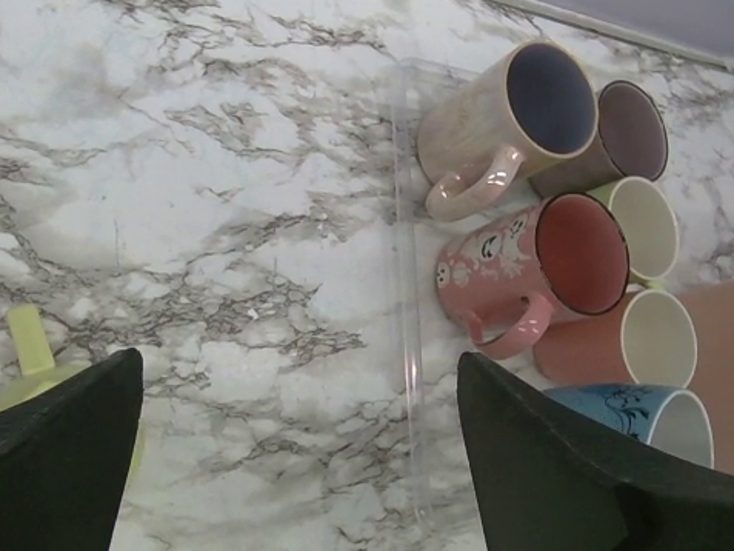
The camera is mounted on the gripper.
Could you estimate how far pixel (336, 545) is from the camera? ~16.6 inches
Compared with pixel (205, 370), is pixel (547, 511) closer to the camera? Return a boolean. True
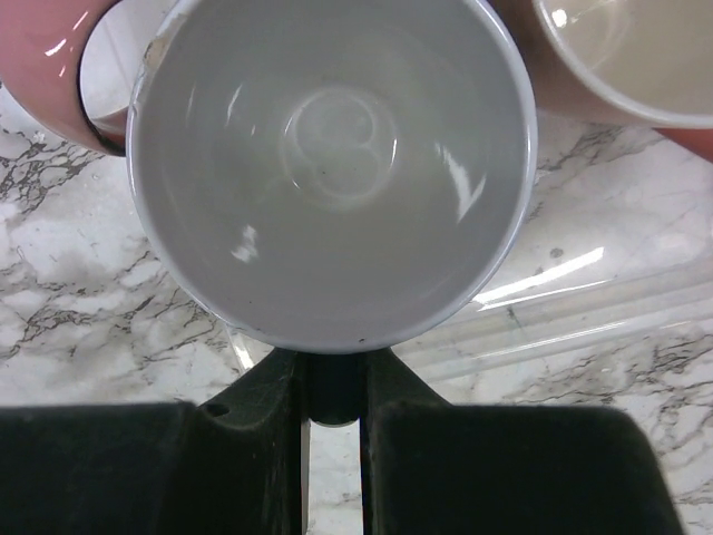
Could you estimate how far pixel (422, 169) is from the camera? ~4.2 inches
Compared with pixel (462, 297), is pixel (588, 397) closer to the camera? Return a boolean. False
